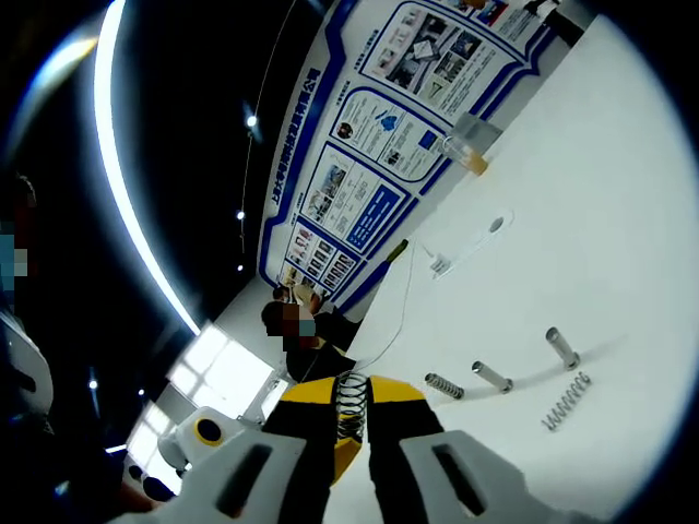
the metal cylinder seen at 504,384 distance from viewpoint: 17.1 cm.
